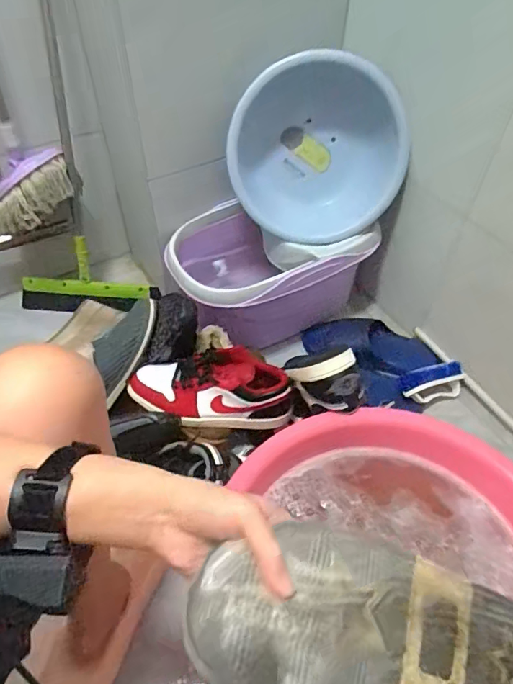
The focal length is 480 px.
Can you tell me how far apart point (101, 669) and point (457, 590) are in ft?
1.65

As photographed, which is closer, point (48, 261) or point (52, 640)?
point (52, 640)

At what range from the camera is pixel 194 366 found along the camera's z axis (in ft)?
2.65

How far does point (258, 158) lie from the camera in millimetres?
951

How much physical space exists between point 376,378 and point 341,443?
266mm

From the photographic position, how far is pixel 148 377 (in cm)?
80.4

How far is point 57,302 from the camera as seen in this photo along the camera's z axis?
1.08 metres

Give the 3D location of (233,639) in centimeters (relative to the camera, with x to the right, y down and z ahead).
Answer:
(-1.4, 17.5, 28.3)

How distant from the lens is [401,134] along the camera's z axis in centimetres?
94.1

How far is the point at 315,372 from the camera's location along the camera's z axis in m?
0.70

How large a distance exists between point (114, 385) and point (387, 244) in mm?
628

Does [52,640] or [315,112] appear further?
[315,112]

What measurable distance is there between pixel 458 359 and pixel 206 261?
546 mm

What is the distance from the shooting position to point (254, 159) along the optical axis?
3.118ft

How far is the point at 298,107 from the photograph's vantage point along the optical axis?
0.90 m

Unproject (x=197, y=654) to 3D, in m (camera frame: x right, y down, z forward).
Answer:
(-0.034, 0.182, 0.281)

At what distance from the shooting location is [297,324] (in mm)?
1031

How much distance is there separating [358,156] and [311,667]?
2.953 feet

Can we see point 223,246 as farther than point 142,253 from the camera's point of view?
No

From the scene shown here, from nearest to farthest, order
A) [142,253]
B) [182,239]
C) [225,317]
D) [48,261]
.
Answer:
1. [225,317]
2. [182,239]
3. [48,261]
4. [142,253]

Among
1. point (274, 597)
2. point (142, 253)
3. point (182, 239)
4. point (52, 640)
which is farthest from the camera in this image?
point (142, 253)

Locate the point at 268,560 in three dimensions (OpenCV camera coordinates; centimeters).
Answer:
(0.7, 13.6, 29.8)

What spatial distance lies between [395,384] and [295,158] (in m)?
0.49
